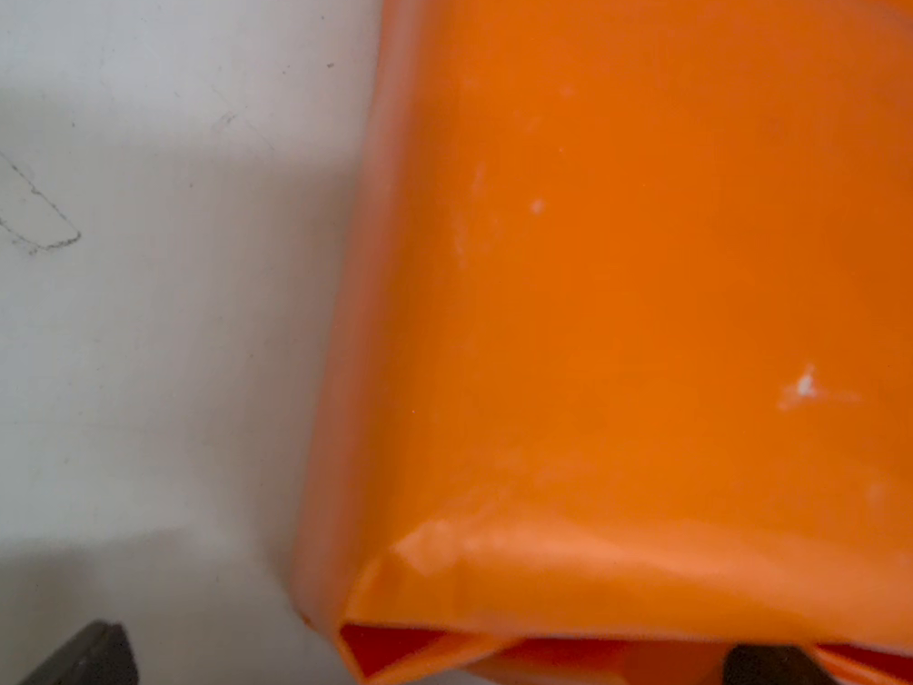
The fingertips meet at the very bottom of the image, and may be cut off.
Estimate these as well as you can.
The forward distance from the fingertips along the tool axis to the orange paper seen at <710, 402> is 17 millimetres.
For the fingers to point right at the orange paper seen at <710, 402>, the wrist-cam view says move up.
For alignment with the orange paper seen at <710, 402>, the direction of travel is right.
